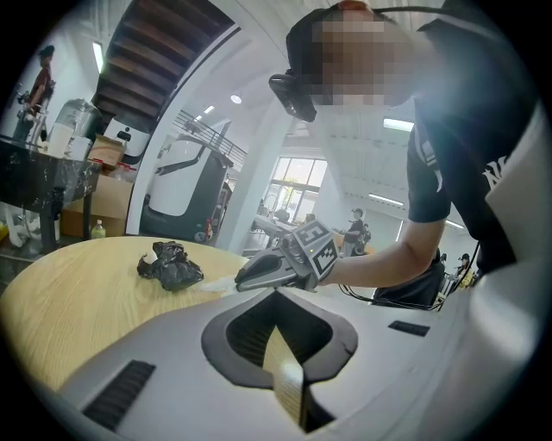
> Camera distance of pixel (211,195)? Measure in cm. Answer in JSON.
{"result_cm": 134}
> camera to pixel (269,274) distance pls
Measure in cm. Answer in JSON.
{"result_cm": 21}
> Estimate depth: pixel (310,265). Measure in cm. Answer in JSON.
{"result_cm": 20}
> How much is the distance from pixel (269,274) to pixel (191,155)? Measure in cm. Answer in JSON.
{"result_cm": 139}
> Pixel (333,172) and pixel (280,269): which of them is farther from the lens? Answer in JSON.
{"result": "pixel (333,172)"}
